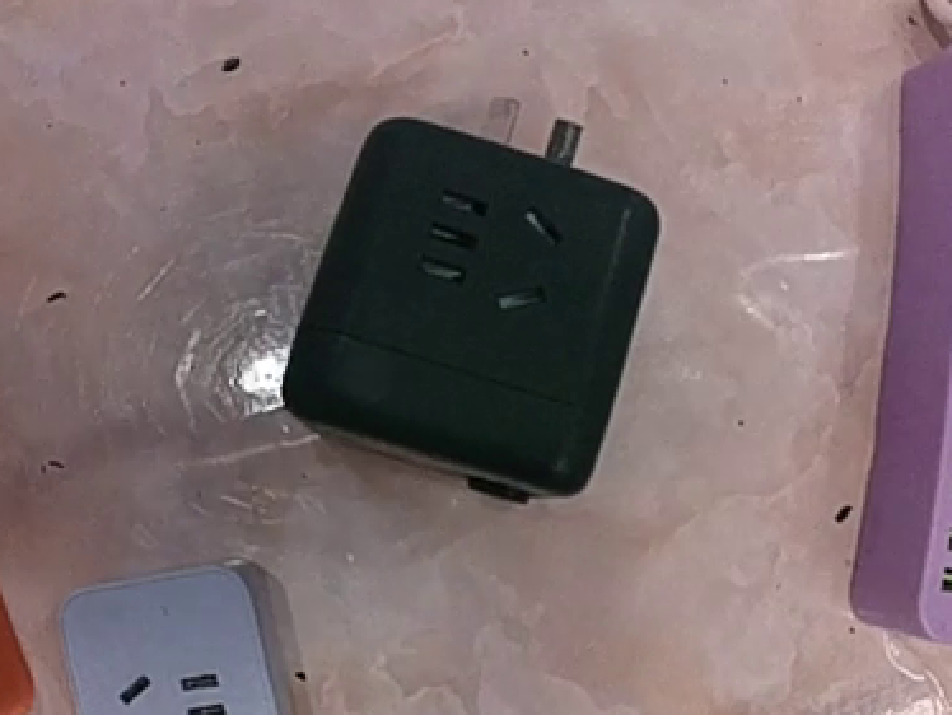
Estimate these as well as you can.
- What would you say the width of the black cube adapter seen at 472,309 is?
- ~55 millimeters
- Please report the distance between the lens and the black cube adapter seen at 472,309.
- ~151 millimeters
